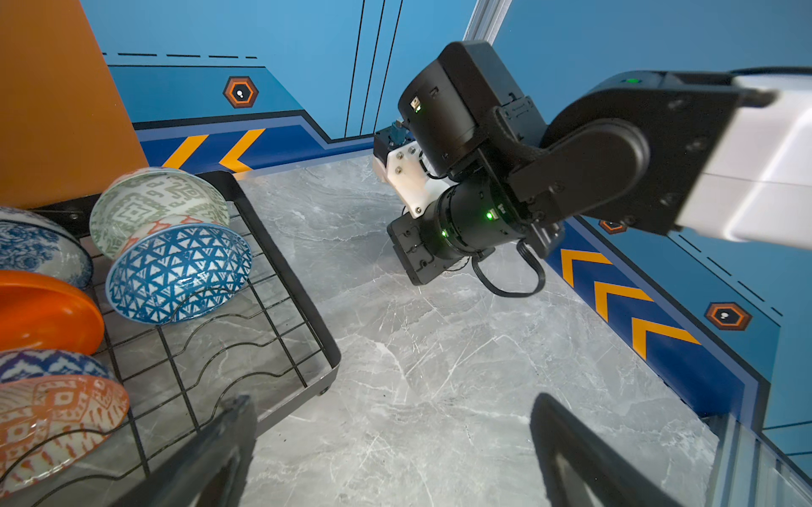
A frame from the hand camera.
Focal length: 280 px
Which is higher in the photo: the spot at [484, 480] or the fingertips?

the fingertips

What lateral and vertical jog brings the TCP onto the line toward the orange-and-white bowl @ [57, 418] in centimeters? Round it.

left 27 cm, then down 13 cm

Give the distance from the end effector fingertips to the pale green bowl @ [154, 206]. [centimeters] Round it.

approx. 38 cm

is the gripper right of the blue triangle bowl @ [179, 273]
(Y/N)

Y

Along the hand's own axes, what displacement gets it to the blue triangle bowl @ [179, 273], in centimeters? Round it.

left 21 cm, then down 5 cm, then forward 18 cm

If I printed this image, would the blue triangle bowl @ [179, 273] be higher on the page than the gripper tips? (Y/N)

Y

